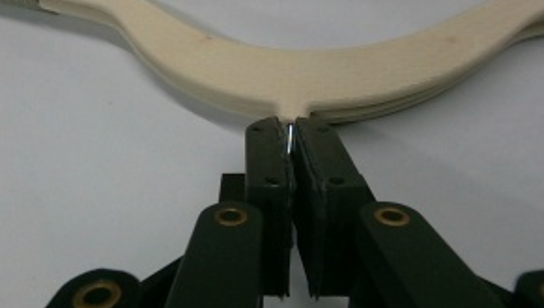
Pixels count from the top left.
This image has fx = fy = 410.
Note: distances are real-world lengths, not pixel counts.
The vector from the spot at x=202, y=224 to the spot at x=451, y=165 has a length of 3.0 inches.
Relative to the camera, the spot at x=202, y=224 sits at a depth of 2.5 inches.
The distance from the camera to the spot at x=462, y=183 is 4.3 inches.
Seen from the camera, the spot at x=451, y=165 lies at a depth of 4.4 inches.
